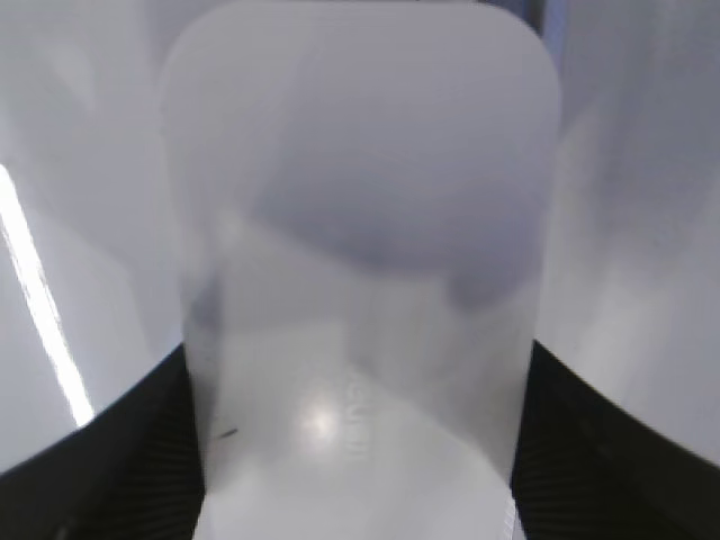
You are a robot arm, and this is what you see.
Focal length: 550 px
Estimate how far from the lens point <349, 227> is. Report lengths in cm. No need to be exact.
Close to 9 centimeters.
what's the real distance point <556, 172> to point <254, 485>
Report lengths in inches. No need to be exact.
Straight line: 4 inches.
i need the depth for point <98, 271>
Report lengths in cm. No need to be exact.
I'd estimate 14 centimeters.
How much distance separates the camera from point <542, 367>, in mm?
Somewhere near 98 millimeters.
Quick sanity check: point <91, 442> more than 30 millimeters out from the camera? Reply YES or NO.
YES
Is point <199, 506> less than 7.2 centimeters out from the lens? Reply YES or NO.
NO
